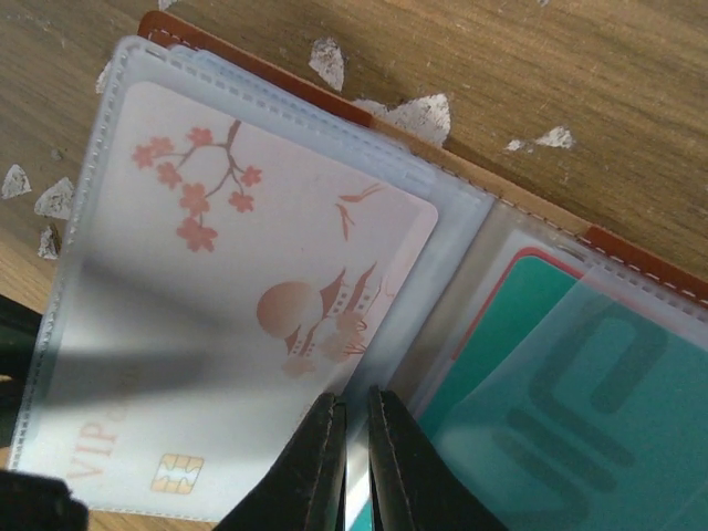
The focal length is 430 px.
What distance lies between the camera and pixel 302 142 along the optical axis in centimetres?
7.4

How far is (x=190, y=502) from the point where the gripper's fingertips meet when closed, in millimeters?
46

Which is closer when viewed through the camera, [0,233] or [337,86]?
[337,86]

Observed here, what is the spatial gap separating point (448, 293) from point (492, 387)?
2.0 cm

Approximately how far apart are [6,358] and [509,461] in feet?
0.311

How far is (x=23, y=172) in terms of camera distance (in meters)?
0.121

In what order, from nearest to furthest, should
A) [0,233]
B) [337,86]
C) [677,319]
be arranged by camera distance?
[677,319] → [337,86] → [0,233]

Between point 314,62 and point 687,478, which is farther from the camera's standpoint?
point 314,62

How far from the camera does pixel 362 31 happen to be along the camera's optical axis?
0.086m

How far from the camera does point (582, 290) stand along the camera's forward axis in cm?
7.3

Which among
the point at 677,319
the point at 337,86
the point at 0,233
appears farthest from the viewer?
the point at 0,233

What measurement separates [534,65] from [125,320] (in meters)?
0.088

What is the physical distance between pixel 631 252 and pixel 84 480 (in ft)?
0.387

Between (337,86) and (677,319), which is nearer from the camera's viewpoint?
(677,319)

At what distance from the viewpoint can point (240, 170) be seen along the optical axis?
0.242 ft

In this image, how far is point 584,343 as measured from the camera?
73 millimetres

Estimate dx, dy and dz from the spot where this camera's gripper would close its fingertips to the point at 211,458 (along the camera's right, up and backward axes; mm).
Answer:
(-33, -10, 0)

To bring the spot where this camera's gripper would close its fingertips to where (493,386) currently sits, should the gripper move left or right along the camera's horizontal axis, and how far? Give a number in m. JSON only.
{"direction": "right", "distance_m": 0.026}

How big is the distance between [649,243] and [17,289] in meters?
0.164

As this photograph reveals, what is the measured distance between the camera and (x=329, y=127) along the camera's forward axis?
76 mm

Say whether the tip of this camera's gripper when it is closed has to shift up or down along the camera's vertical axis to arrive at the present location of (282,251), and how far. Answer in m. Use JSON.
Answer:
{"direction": "up", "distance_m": 0.036}

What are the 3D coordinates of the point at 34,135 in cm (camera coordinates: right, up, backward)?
(-8.8, 3.6, -11.7)

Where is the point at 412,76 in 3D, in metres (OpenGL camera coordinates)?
(0.011, 0.037, -0.084)

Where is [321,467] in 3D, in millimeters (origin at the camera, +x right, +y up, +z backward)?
(-5, -30, -65)

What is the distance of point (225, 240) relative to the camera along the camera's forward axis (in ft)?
0.255

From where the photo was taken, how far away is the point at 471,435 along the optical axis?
8.4 centimetres
